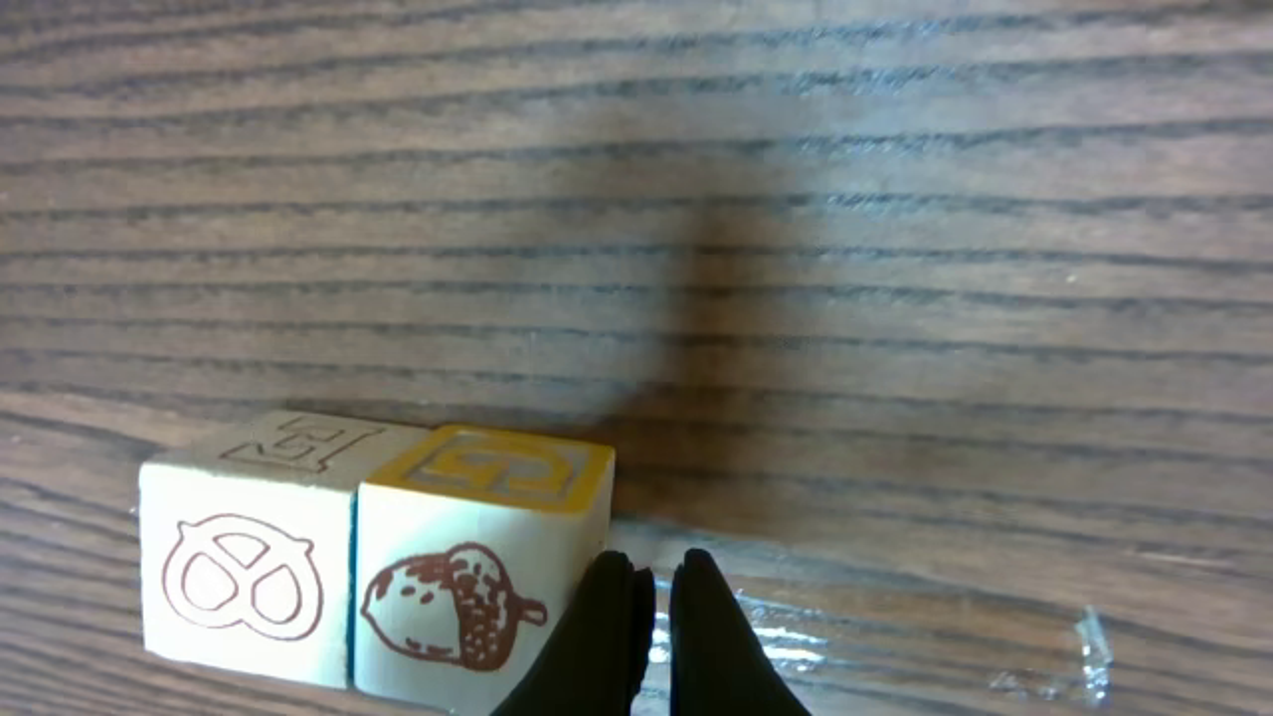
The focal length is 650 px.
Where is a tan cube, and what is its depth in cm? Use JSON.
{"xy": [484, 510], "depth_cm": 8.3}
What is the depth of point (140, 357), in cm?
11.6
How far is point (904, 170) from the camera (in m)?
0.096
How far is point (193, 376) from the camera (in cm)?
11.5
